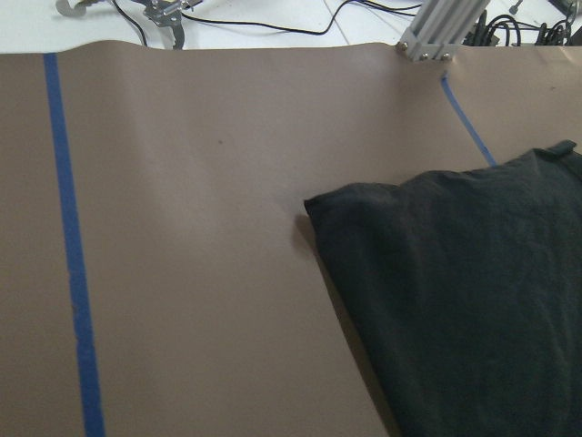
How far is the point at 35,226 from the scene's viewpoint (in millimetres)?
283

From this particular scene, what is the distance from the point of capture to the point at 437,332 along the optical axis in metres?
0.322

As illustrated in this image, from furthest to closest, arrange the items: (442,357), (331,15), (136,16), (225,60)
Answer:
(331,15)
(136,16)
(225,60)
(442,357)

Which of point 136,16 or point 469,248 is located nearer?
point 469,248

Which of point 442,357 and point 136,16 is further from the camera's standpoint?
point 136,16

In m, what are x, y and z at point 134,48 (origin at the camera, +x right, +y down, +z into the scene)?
(-0.143, -0.156, 0.383)

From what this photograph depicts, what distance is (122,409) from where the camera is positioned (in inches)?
9.60

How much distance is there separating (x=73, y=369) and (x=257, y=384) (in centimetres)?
11.0

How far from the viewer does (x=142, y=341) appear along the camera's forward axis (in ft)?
0.869

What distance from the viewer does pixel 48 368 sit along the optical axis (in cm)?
24.4

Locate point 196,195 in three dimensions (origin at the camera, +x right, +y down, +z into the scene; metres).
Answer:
(-0.073, -0.020, 0.328)

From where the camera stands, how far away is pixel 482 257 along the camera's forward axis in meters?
0.373

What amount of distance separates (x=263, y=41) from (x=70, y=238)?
0.437 m

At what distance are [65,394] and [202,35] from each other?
0.490 meters

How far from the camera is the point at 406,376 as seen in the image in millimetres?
296

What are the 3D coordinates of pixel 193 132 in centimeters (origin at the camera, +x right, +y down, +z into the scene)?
(-8.3, -7.5, 35.7)

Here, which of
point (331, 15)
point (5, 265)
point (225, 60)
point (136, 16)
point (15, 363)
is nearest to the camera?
point (15, 363)

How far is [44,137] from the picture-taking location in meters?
0.317

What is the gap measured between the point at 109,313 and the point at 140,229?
63 millimetres

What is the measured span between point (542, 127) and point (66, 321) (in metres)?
0.527

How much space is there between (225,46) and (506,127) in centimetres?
37.4

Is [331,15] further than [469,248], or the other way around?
[331,15]

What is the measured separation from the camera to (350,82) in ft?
1.458
